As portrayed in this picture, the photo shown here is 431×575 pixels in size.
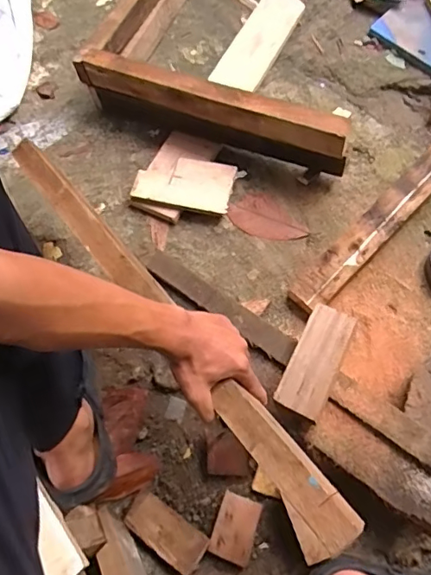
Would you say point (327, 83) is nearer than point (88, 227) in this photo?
No

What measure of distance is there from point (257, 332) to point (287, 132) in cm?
34.1

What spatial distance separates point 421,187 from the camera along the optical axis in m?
0.835

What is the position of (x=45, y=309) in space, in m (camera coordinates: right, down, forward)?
(-0.131, 0.016, 0.390)

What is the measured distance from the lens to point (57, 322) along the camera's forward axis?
1.329ft

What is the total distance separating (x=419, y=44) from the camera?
1.007 metres

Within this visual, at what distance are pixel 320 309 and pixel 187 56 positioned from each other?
0.684m

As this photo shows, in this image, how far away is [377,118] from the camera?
980 millimetres

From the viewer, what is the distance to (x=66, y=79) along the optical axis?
1053 millimetres

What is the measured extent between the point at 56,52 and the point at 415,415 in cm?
102.5

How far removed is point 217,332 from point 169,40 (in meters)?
0.810

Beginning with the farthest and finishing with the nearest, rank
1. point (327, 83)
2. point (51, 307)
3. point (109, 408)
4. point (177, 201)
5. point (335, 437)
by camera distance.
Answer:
point (327, 83) → point (177, 201) → point (109, 408) → point (335, 437) → point (51, 307)

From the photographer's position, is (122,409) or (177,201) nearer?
(122,409)

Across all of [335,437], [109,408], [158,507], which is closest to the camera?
[335,437]

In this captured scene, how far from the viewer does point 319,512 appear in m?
0.503

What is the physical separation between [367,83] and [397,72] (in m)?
0.070

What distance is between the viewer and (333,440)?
66.0 cm

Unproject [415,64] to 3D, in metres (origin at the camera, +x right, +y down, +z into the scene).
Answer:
(0.421, -0.468, 1.008)

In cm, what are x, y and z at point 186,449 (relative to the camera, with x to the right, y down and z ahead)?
(-4.5, 24.8, 79.0)

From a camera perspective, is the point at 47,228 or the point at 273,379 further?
the point at 47,228

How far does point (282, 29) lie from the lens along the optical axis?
1.046 metres

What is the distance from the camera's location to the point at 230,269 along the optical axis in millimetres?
865

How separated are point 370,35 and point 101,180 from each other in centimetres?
65.5
